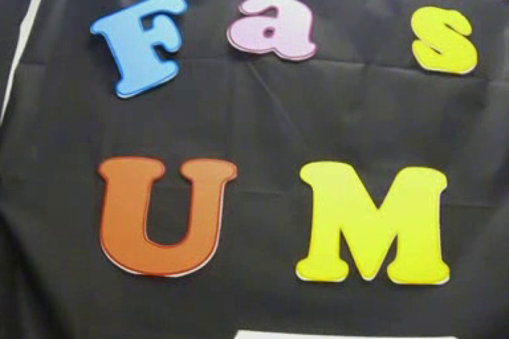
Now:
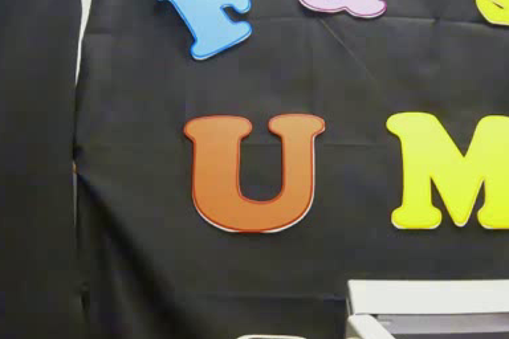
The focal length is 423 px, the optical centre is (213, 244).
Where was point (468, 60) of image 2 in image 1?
[395, 108]
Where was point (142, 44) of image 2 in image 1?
[71, 78]
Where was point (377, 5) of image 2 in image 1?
[307, 48]
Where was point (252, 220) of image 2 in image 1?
[155, 263]
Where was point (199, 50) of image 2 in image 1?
[124, 88]
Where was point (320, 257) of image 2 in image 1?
[219, 304]
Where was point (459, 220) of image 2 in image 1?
[367, 274]
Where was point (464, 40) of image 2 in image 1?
[394, 86]
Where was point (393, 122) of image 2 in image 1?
[307, 171]
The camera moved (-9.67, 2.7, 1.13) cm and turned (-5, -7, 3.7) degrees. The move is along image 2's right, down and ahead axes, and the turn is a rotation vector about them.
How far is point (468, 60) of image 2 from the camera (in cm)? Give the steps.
In image 1: (395, 108)
Lens distortion: too large to triangulate
Depth by eye ≈ 77.3 cm
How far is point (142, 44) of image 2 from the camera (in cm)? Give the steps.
In image 1: (71, 78)
Lens distortion: too large to triangulate
Depth by eye ≈ 94.2 cm
